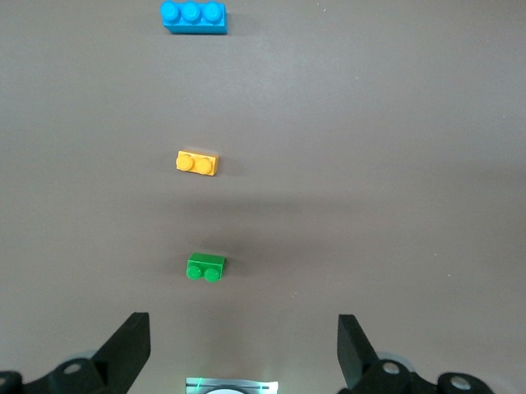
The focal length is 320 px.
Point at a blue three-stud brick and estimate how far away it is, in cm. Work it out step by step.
Position in the image: (183, 18)
Endpoints: (162, 16), (226, 18)
Size in pixels = √((226 − 162)² + (18 − 16)²) = 64 px
True size ≈ 9.5 cm
Depth = focal length × true size ÷ size in pixels = 320 × 9.5 ÷ 64 = 47.5 cm
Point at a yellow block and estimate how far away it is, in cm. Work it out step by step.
Position in the image: (192, 162)
Endpoints: (177, 159), (217, 166)
Size in pixels = √((217 − 177)² + (166 − 159)²) = 41 px
True size ≈ 6.6 cm
Depth = focal length × true size ÷ size in pixels = 320 × 6.6 ÷ 41 = 51.5 cm
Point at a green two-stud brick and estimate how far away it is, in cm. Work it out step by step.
Position in the image: (207, 266)
Endpoints: (188, 265), (223, 270)
Size in pixels = √((223 − 188)² + (270 − 265)²) = 35 px
True size ≈ 6.3 cm
Depth = focal length × true size ÷ size in pixels = 320 × 6.3 ÷ 35 = 57.6 cm
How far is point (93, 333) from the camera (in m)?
0.653
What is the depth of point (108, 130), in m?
0.556
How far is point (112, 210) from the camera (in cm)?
59.0
